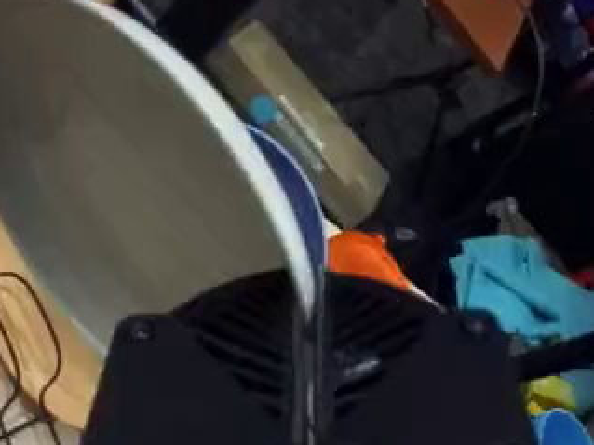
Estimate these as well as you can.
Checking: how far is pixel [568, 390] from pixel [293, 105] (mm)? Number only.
1080

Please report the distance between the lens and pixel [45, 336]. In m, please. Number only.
0.439

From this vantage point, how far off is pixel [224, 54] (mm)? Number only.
1929

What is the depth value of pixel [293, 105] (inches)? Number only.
77.7

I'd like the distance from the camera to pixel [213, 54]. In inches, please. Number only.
76.6

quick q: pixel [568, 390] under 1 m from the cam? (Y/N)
N

